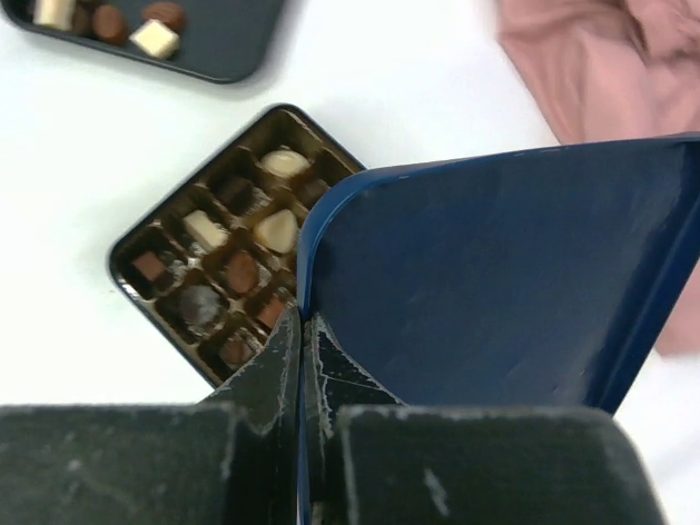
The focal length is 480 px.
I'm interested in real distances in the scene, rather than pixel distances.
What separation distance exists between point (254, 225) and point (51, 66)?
0.24 meters

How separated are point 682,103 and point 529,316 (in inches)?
14.01

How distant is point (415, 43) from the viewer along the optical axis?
0.45m

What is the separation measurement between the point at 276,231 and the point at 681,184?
250 mm

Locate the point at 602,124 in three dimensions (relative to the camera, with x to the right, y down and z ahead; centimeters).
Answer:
(19.9, -11.0, 39.8)

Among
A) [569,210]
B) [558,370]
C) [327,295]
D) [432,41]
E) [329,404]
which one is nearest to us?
[329,404]

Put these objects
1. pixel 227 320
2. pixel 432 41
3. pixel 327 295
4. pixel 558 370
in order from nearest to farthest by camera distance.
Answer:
1. pixel 327 295
2. pixel 558 370
3. pixel 227 320
4. pixel 432 41

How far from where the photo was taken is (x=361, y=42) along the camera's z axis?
17.32 inches

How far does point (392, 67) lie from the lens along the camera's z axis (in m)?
0.44

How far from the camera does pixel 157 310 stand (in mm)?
316

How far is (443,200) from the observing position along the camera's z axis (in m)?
0.15

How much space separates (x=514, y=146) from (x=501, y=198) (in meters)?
0.30

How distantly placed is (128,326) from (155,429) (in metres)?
0.36

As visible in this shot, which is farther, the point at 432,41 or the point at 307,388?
the point at 432,41

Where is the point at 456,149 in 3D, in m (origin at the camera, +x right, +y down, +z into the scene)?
(0.092, -0.098, 0.428)

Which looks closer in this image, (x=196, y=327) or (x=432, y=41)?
(x=196, y=327)

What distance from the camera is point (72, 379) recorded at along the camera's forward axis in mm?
344

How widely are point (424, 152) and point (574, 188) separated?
26.5 centimetres

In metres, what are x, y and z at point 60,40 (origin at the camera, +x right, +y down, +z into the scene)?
(-0.256, -0.197, 0.403)

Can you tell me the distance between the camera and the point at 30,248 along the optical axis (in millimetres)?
361

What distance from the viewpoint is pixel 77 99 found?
0.39 metres

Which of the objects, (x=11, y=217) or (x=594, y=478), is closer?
(x=594, y=478)

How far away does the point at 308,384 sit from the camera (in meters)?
0.09
